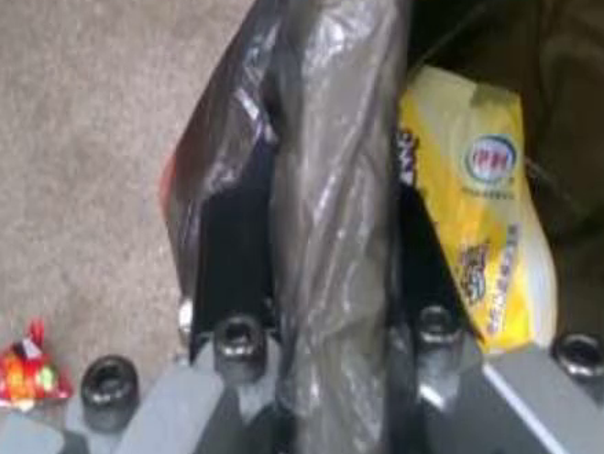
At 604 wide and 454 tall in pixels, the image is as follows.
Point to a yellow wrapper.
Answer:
(469, 201)

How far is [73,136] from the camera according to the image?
55.2cm

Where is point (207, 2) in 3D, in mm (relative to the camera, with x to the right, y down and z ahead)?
(-96, -171, 670)

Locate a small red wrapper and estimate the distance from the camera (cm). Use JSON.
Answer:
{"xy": [17, 370], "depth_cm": 42.9}

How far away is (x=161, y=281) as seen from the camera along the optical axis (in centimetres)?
48.8

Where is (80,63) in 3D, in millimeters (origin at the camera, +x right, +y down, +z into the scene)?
(-203, -112, 600)

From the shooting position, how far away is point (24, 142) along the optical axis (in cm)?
54.2

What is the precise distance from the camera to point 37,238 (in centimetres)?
49.4

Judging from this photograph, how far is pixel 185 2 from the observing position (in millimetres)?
666

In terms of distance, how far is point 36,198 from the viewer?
51.3 centimetres

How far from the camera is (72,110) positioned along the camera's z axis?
0.570 m

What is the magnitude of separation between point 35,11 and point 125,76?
12.4 cm

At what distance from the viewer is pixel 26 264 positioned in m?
0.481

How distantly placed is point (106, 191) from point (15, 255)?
0.078 meters
